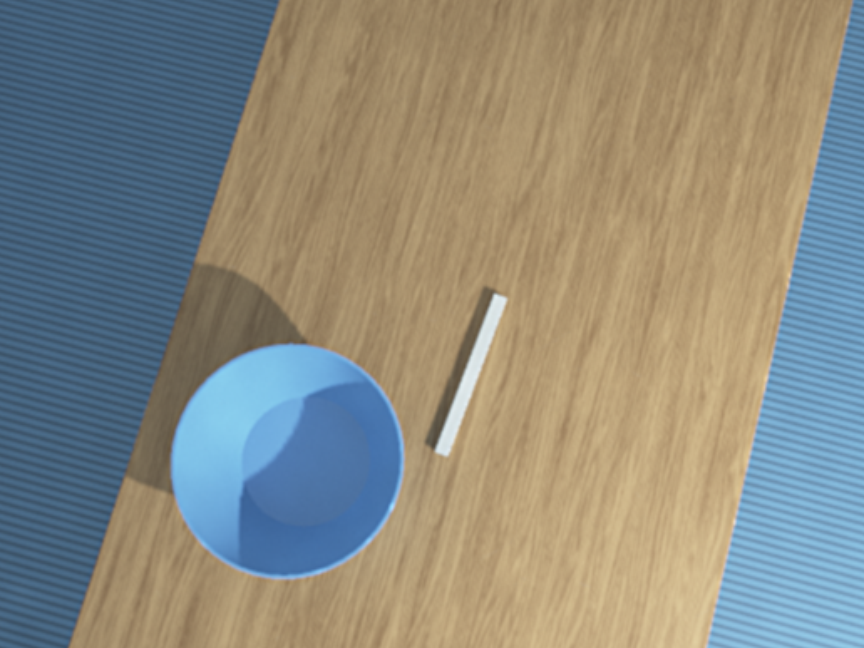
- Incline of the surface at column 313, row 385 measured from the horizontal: 59 deg
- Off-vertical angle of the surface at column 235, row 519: 29 deg
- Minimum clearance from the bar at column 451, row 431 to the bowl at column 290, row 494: 2.1 inches
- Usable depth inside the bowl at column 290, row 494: 3.0 inches
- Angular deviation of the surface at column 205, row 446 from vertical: 28 deg
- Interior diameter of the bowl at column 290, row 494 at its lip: 8.1 inches
